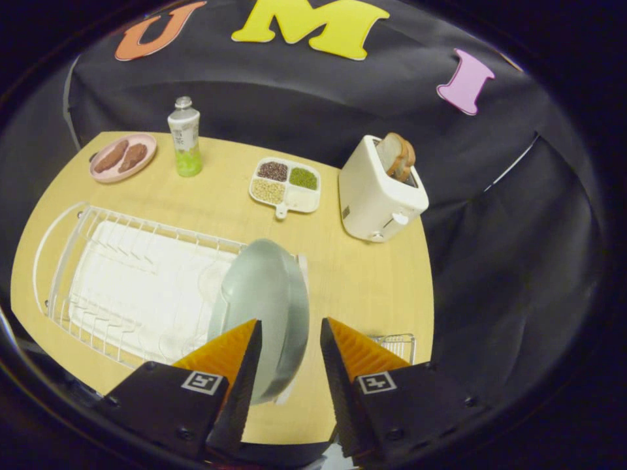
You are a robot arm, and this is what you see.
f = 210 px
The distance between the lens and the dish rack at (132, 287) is twenty-five centimetres.
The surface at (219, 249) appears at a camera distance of thirty-six centimetres.
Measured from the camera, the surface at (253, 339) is eleven centimetres away.
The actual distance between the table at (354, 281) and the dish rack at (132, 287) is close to forty-four centimetres.
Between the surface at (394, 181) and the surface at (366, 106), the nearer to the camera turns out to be the surface at (394, 181).
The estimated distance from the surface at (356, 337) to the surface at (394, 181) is thirty-four centimetres.
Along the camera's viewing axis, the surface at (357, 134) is fifty-five centimetres out.
